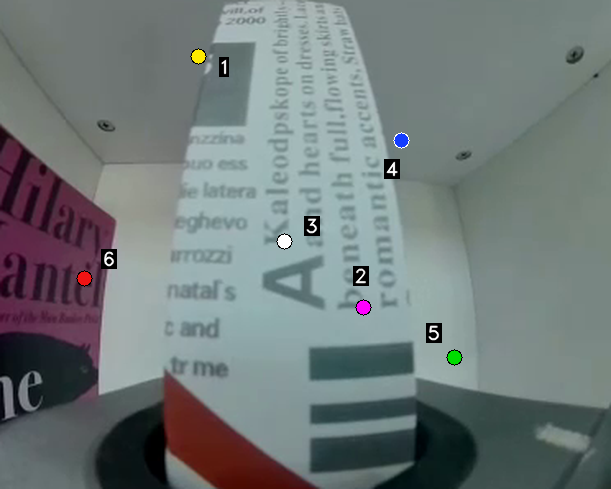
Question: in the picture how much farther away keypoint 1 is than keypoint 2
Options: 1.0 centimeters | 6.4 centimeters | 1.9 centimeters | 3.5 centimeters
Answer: 6.4 centimeters

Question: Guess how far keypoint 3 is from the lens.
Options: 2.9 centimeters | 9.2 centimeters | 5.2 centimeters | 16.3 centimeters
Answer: 5.2 centimeters

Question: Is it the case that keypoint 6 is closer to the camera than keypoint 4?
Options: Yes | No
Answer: Yes

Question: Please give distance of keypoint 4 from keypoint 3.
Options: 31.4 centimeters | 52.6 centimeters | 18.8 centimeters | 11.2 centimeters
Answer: 18.8 centimeters

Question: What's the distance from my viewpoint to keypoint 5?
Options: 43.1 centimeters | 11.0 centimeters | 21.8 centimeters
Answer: 21.8 centimeters

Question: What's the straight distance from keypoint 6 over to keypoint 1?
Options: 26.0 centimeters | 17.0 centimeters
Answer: 17.0 centimeters

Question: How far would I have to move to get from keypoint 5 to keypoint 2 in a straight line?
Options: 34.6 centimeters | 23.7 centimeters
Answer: 23.7 centimeters

